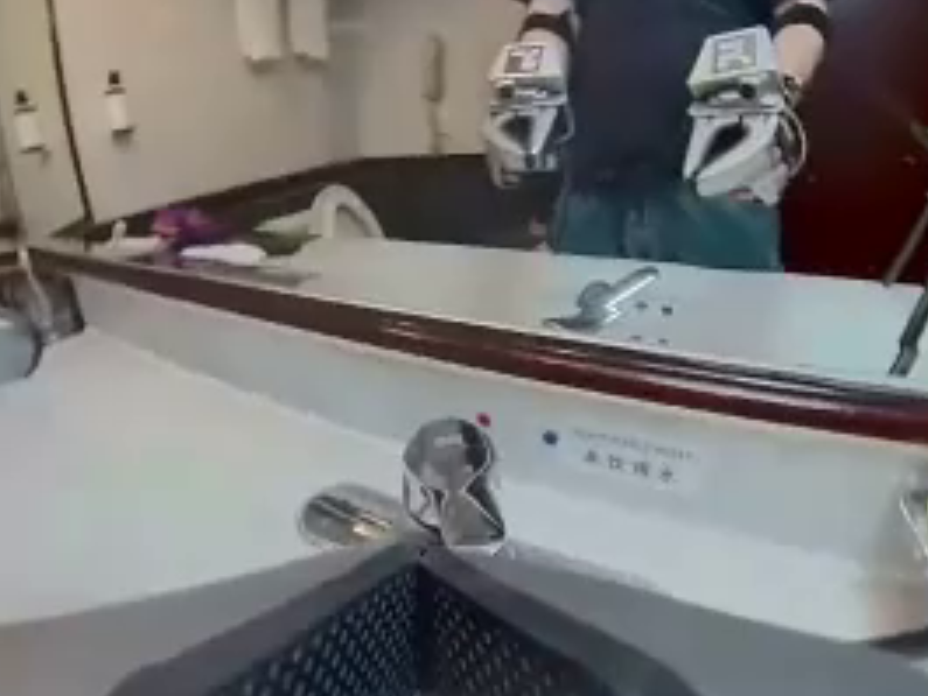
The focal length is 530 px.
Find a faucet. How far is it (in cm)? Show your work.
Position in the image: (446, 463)
Opposite edges: (404, 486), (495, 486)
Size in pixels = 495 − 404 = 91 px
Actual size ≈ 5.0 cm
Distance from the camera = focal length × actual size / size in pixels = 530 × 5.0 / 91 = 29.1 cm
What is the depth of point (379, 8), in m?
1.882
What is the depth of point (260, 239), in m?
1.300
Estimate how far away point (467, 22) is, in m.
1.783
